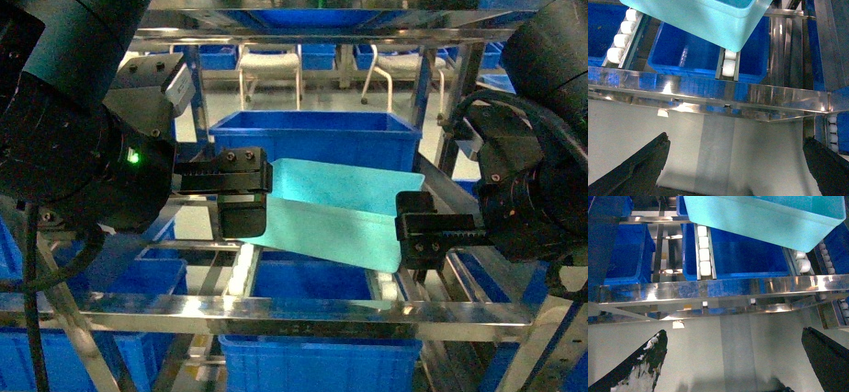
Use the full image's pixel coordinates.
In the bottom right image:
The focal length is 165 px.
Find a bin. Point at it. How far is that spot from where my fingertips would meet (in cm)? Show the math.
Where the fingertips would meet: at (736, 334), depth ≈ 10.0 cm
Bin: at (763, 216), depth ≈ 32.9 cm
Ahead = object depth − fingertip depth = 32.9 − 10.0 = 22.9 cm
Right of the fingertips ≈ 7.5 cm
Down from the fingertips ≈ -18.4 cm
Distance = √(ahead² + right² + down²) = √(22.9² + 7.5² + (-18.4)²) = 30.3 cm
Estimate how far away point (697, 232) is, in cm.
40.3
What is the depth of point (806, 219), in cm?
31.0
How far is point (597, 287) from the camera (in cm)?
31.9
